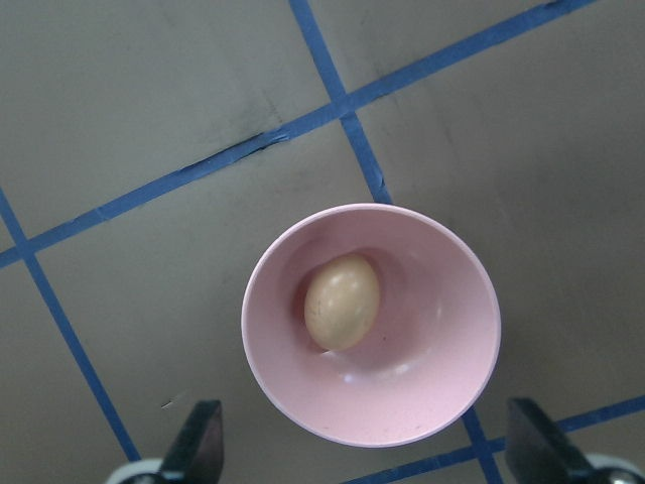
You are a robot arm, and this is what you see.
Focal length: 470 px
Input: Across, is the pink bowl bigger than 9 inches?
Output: no
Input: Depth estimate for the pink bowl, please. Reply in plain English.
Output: The camera is 10.4 inches from the pink bowl.
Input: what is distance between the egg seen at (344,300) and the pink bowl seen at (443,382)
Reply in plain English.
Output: Close to 2.9 inches.
